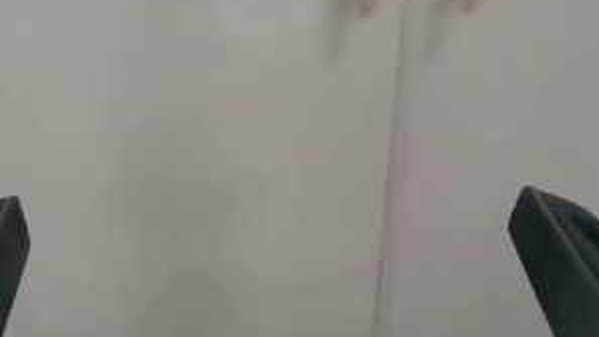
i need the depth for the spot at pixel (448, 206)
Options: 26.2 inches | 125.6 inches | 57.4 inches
26.2 inches
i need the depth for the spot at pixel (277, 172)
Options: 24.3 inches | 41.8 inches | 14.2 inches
24.3 inches
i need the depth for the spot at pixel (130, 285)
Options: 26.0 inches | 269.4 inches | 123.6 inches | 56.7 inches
26.0 inches
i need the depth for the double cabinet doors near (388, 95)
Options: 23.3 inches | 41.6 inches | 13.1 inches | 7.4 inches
23.3 inches
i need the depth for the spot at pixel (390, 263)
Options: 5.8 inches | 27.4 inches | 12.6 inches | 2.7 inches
27.4 inches
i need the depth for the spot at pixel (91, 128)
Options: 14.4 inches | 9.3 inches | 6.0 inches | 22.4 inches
22.4 inches
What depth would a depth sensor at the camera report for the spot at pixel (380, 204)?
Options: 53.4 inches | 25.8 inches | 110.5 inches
25.8 inches
